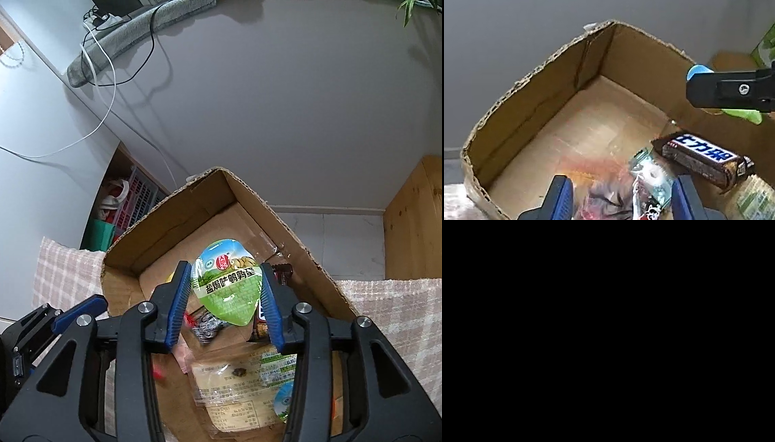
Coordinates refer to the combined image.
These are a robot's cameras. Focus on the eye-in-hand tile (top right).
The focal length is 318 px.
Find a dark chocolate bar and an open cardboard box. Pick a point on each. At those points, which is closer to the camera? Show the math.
Dark chocolate bar: pixel (701, 160), depth ≈ 22.1 cm
Open cardboard box: pixel (531, 100), depth ≈ 19.3 cm
Depths: 19.3 < 22.1
Closer to the camera: open cardboard box
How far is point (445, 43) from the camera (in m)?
0.527
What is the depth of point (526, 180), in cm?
19.9
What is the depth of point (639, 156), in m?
0.235
